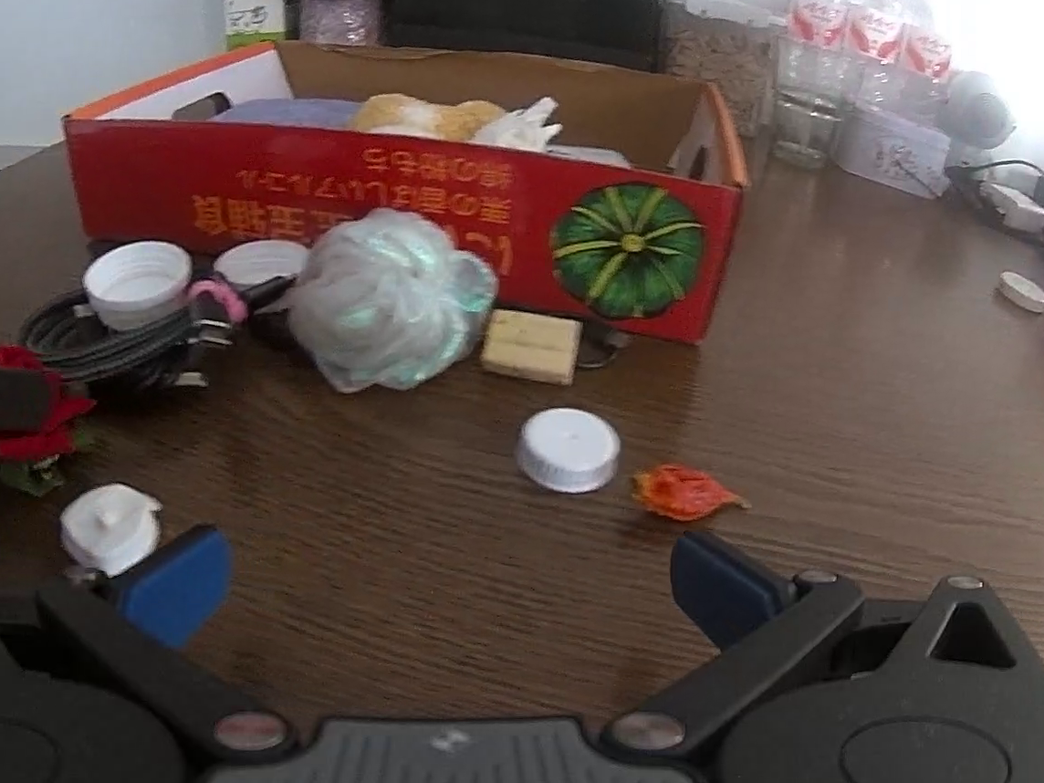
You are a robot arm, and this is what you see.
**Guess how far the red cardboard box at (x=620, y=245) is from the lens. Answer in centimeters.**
25.5 centimeters

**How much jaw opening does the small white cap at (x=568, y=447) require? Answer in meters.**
0.031 meters

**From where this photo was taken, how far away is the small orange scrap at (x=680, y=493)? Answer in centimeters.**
18.8 centimeters

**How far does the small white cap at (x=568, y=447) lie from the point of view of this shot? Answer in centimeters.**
20.7 centimeters

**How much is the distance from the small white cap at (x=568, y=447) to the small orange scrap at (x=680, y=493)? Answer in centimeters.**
3.8 centimeters

